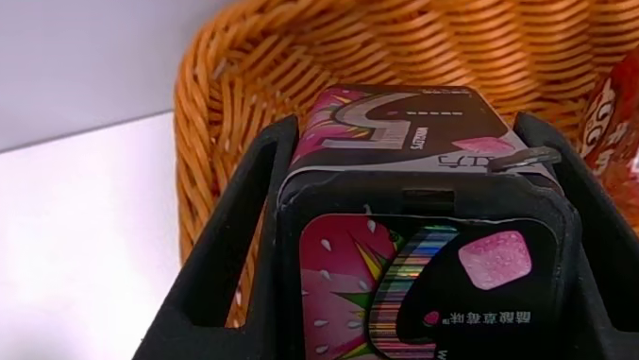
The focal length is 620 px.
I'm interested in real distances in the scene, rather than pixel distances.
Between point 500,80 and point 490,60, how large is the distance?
15 millimetres

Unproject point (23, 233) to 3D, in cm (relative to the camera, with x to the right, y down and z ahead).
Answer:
(-16.5, 3.0, 35.2)

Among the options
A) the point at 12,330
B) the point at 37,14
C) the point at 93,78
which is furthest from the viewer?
the point at 12,330

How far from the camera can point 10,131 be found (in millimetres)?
330

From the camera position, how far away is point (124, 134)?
0.344 meters

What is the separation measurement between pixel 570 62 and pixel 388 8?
83 mm

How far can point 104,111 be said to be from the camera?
321mm

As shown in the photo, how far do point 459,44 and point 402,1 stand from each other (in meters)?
0.034

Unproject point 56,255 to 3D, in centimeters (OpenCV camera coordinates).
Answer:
(-14.3, 4.1, 34.2)

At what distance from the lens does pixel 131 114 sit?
1.091 ft

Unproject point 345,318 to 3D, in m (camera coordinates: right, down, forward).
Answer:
(0.004, 0.022, 0.097)

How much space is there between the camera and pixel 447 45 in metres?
0.232

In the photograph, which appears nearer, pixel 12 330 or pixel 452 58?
pixel 452 58

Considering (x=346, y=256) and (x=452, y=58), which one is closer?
(x=346, y=256)

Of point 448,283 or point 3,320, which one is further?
point 3,320

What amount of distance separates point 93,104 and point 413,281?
0.255 metres

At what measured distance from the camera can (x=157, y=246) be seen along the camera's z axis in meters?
0.323

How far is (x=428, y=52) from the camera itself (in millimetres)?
236

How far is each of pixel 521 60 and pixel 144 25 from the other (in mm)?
150

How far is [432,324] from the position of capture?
0.096 meters

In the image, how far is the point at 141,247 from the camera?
12.85 inches

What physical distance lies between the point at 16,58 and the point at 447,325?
22.9 cm

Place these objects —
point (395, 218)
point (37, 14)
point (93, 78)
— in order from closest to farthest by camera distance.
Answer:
1. point (395, 218)
2. point (37, 14)
3. point (93, 78)
